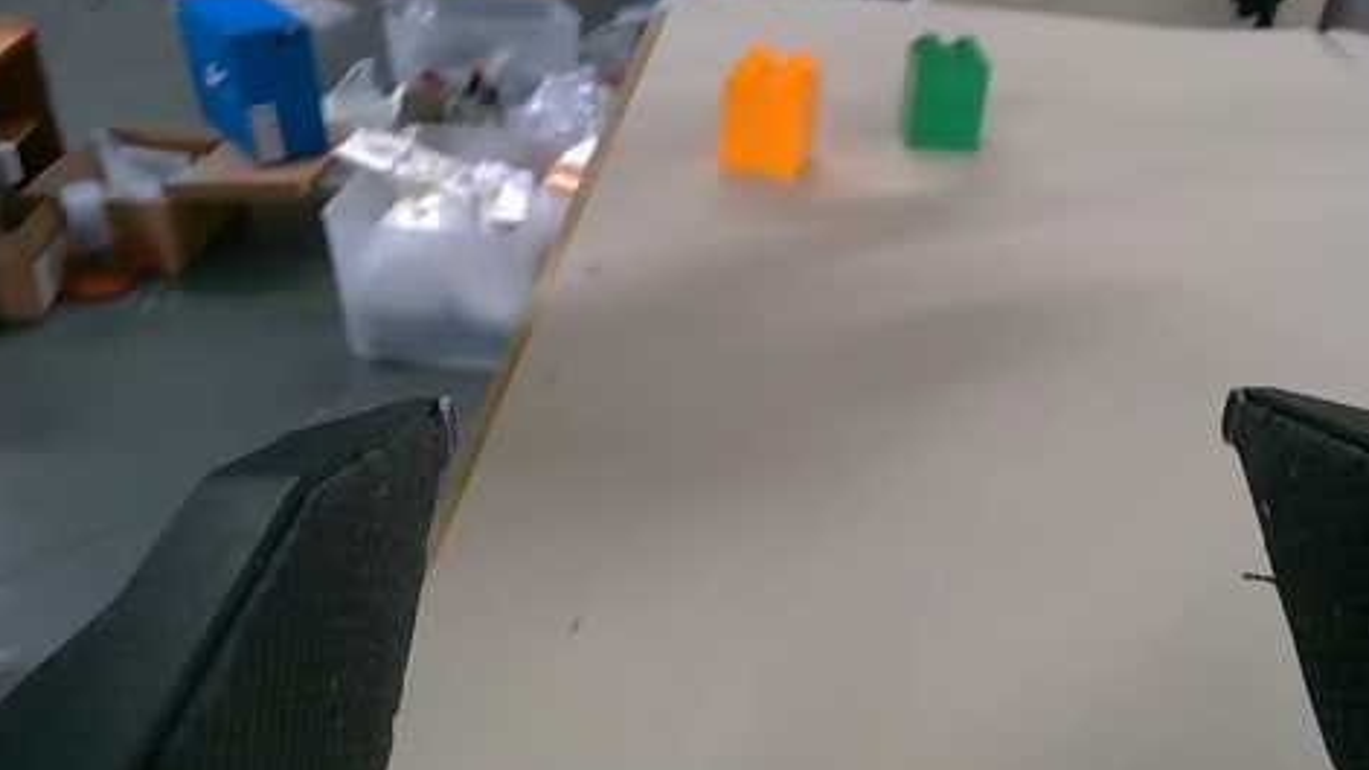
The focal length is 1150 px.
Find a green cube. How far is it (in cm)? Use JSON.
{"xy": [948, 88], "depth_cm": 48.2}
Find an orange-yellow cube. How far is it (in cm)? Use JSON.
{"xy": [768, 114], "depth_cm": 43.9}
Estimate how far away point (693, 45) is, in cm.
58.8
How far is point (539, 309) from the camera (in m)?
0.346
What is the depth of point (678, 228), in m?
0.403
